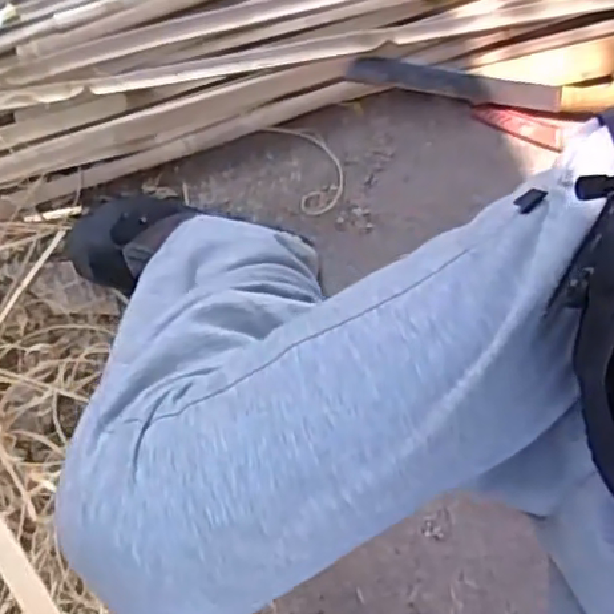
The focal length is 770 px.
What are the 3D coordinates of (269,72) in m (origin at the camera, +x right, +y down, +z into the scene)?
(-0.042, -0.257, 0.833)

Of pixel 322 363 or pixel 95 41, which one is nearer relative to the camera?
pixel 322 363

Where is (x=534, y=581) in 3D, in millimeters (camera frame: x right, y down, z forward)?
(229, 275, 779)

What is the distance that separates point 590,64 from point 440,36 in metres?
0.17

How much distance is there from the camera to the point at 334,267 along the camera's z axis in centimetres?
83.4

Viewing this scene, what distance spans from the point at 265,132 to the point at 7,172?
11.09 inches

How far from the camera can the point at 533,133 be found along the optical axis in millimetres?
846

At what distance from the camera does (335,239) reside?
2.761ft

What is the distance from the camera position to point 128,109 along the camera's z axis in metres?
0.83

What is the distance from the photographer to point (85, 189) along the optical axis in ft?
2.74

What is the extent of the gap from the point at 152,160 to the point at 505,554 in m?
0.56

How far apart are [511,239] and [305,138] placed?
45.8 cm

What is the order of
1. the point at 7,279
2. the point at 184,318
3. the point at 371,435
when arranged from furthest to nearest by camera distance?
1. the point at 7,279
2. the point at 184,318
3. the point at 371,435

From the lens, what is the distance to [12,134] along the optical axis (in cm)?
81.7

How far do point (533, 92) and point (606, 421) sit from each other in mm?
612

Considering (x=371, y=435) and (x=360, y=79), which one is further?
(x=360, y=79)

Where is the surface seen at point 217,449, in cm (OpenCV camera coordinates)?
(-4.4, 6.9, 37.5)

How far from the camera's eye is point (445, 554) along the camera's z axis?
31.05 inches

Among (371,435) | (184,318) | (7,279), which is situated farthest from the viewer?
(7,279)

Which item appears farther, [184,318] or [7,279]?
[7,279]

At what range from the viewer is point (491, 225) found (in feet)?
1.52

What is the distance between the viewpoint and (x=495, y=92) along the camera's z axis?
85.2cm

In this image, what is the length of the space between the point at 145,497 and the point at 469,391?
170 mm
